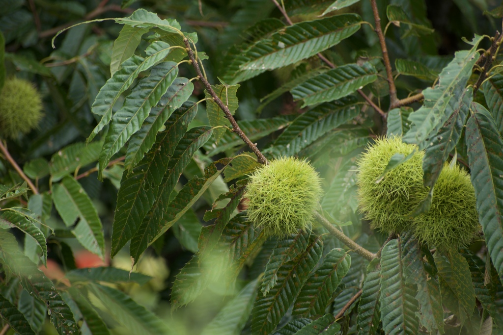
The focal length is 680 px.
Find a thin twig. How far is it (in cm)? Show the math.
Pixel: (223, 105)
Endpoints: (183, 39), (263, 164)
Apparent size = √((263 - 183)² + (164 - 39)²) = 148 px
Real size ≈ 11.1 cm
Distance = focal length × real size / apparent size = 680 × 11.1 / 148 = 51.0 cm
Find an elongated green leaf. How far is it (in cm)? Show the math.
Pixel: (147, 178)
Endpoints: (110, 253), (189, 102)
Apparent size = √((189 - 110)² + (253 - 102)²) = 170 px
Real size ≈ 13.0 cm
Distance = focal length × real size / apparent size = 680 × 13.0 / 170 = 52.0 cm
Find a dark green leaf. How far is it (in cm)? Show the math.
Pixel: (334, 84)
Endpoints: (293, 98), (375, 70)
Apparent size = √((375 - 293)² + (98 - 70)²) = 87 px
Real size ≈ 8.1 cm
Distance = focal length × real size / apparent size = 680 × 8.1 / 87 = 63.3 cm
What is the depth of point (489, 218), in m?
0.475
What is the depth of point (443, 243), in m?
0.503
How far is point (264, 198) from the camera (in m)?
0.505
